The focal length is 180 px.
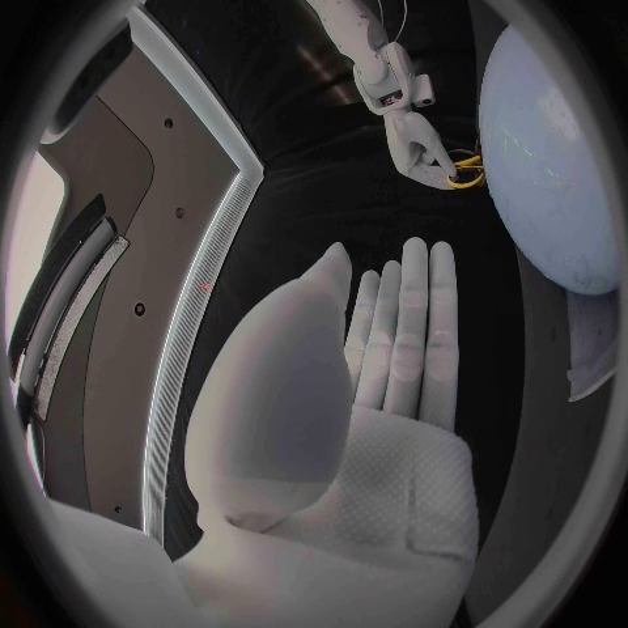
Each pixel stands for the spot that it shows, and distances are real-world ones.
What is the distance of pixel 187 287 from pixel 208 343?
0.377m

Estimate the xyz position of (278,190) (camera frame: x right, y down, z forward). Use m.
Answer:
(-0.308, -0.803, 1.275)

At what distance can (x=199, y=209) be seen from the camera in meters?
1.083

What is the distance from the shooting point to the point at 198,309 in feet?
3.934

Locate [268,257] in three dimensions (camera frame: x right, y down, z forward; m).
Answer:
(-0.298, -0.292, 1.067)

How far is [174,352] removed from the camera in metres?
1.065

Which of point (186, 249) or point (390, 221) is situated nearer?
point (390, 221)

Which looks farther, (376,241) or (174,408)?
(174,408)

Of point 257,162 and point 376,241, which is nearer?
point 376,241

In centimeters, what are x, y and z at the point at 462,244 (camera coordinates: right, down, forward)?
(60.7, -23.6, 56.7)

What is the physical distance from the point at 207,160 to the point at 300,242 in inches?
38.86

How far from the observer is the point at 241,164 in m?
1.262

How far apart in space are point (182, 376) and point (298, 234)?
1.220 m

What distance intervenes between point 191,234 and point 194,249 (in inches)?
3.52

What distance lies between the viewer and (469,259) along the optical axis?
54.1cm

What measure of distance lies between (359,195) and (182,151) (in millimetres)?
1273

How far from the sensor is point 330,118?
0.925 m

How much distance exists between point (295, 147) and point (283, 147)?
4.44 inches

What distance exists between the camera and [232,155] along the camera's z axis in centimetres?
117.0

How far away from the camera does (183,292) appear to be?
1092 millimetres

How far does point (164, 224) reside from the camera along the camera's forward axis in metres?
0.891
